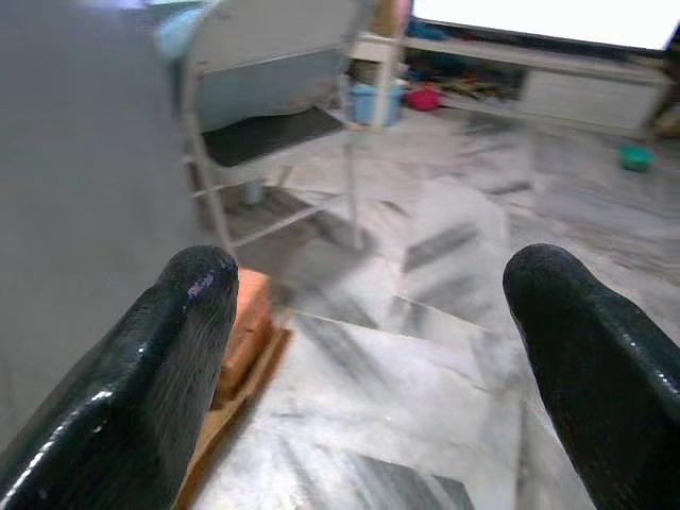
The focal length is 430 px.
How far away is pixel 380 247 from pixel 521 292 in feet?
3.870

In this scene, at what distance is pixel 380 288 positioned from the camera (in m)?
1.147

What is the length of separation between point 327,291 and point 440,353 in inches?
12.78

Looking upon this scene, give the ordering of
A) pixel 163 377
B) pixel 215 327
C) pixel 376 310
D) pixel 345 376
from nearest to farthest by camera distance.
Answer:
pixel 163 377 < pixel 215 327 < pixel 345 376 < pixel 376 310

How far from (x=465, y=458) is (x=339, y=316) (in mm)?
421

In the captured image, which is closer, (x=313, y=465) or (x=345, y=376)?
(x=313, y=465)

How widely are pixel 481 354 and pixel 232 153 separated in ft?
2.386

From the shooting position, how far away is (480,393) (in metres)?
0.931

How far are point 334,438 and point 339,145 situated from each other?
25.83 inches

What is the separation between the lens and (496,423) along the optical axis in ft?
2.900

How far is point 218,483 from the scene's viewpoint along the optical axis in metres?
0.764

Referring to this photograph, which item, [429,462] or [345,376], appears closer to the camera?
[429,462]

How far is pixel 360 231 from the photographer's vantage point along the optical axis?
4.341 feet

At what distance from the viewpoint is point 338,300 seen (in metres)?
1.106

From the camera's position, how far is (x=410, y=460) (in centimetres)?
82.0

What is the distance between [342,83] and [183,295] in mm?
1038

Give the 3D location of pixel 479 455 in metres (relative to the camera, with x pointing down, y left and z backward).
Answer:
(0.402, -0.269, -0.835)

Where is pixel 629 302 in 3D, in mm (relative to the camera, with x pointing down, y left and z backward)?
(9, -50, -74)

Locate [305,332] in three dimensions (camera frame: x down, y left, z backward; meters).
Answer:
(0.194, 0.090, -1.022)

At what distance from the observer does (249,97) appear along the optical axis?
0.896 m

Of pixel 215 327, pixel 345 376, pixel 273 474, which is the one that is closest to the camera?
pixel 215 327

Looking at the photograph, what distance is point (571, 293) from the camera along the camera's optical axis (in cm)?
8.0

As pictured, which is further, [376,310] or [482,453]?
[376,310]
